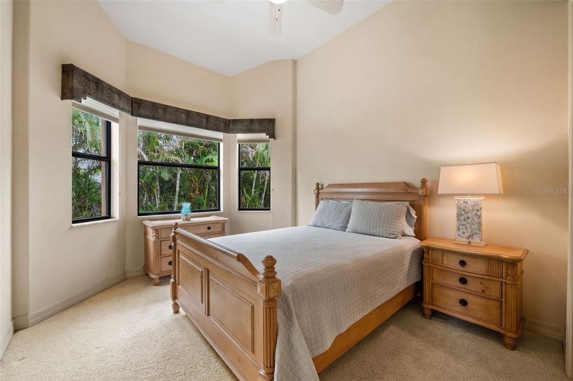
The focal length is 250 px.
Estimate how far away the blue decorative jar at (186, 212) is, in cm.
356.1
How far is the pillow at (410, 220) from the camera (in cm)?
266.6
